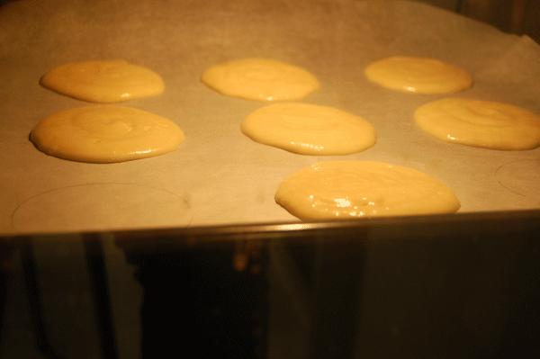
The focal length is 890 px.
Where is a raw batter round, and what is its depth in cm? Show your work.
Location: (362, 192)
Edges: (277, 190), (455, 197)
Apparent span = √((455 − 277)² + (197 − 190)²) = 178 px
Physical span ≈ 8.2 cm
Depth = focal length × physical span / apparent span = 890 × 8.2 / 178 = 41.0 cm
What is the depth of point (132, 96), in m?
0.515
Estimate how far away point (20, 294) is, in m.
0.282
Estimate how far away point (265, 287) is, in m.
0.290
